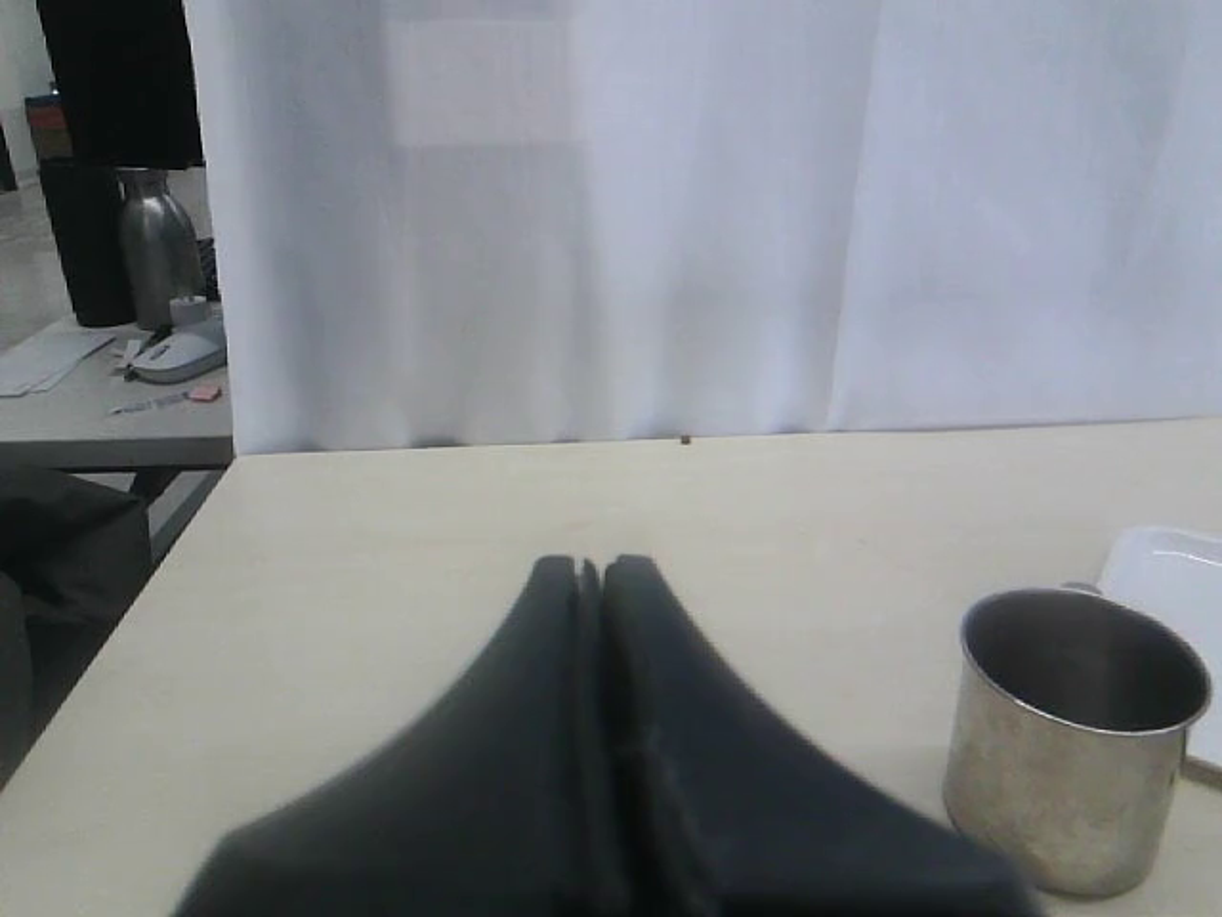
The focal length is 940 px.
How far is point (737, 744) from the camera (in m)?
0.073
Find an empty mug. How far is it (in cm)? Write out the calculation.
Location: (1074, 734)
Edges: (1016, 864), (1107, 600)
Apparent span = sqrt((1107 - 1016)^2 + (864 - 600)^2) = 279 px
Physical span: about 10.3 cm
Distance = focal length * physical span / apparent span = 940 * 10.3 / 279 = 34.7 cm
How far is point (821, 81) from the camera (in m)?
0.590
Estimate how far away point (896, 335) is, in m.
0.663
